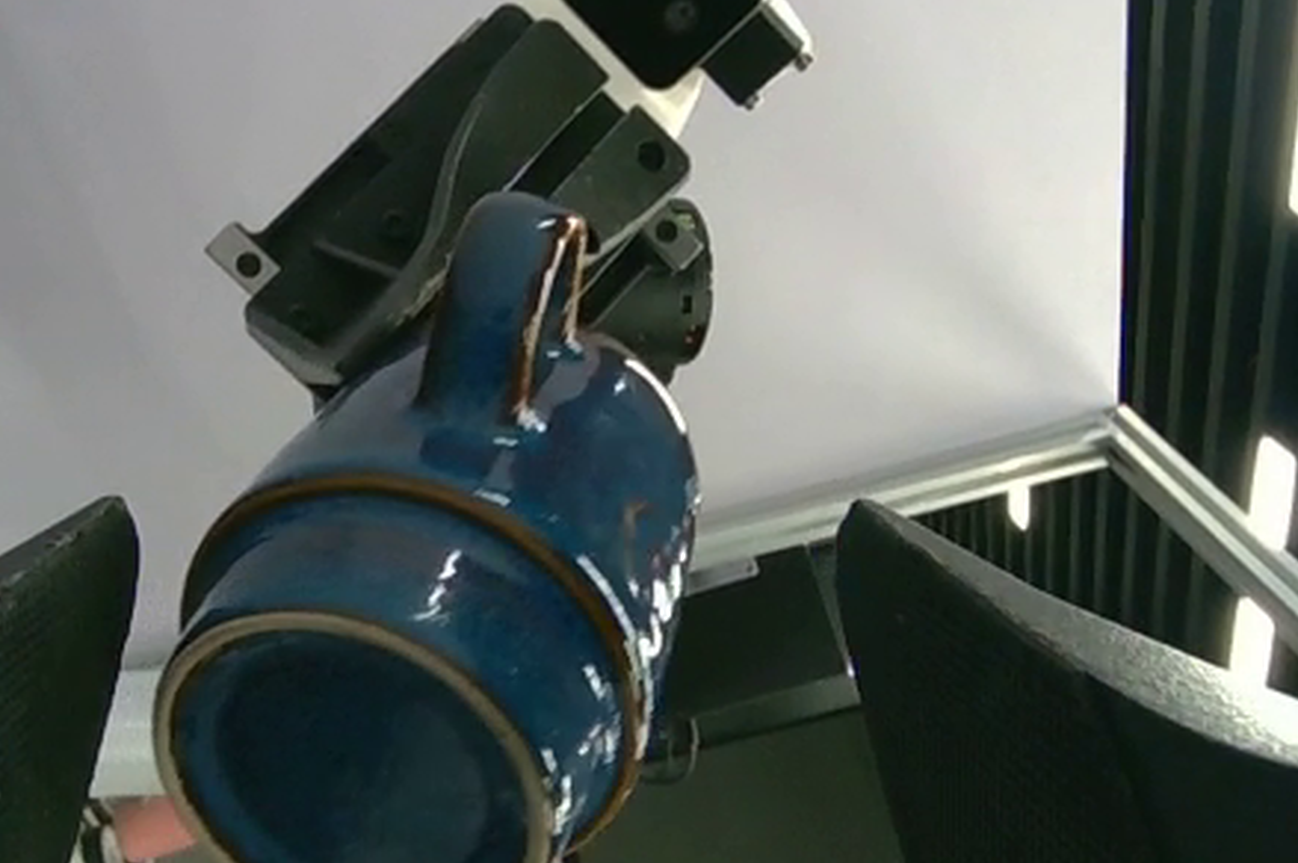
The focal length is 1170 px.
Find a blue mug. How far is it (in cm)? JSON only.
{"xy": [409, 687], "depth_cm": 12.7}
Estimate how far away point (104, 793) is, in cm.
99.7
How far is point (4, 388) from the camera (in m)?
0.80
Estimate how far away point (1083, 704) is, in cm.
8.4
